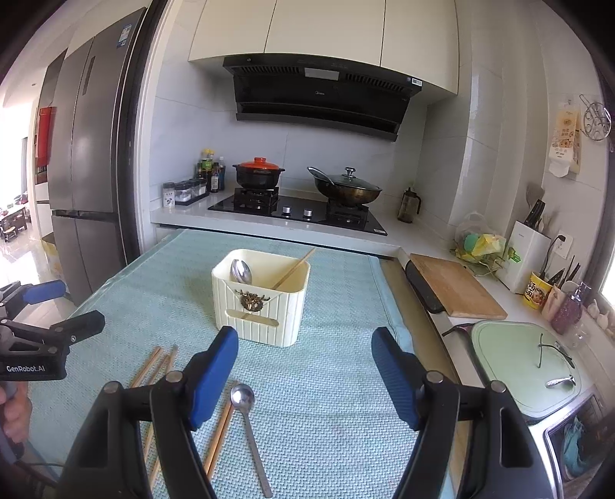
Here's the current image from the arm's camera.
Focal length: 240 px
### camera to pixel <135, 391> distance pls
About 62 mm

### camera to pixel <254, 130> distance pls
About 1187 mm

### camera to pixel <432, 312> distance pls
About 503 mm

### camera to pixel <156, 139> distance pls
About 736 mm

### camera to pixel <130, 324> distance pls
About 382 mm

### camera to pixel <112, 180> distance pls
About 719 mm

### how about pixel <174, 254>, is it farther than 500 mm from the camera
Write 1 for yes and 0 for no.
1

### Distance, pixel <254, 130> to pixel <432, 312>?
About 1275 mm

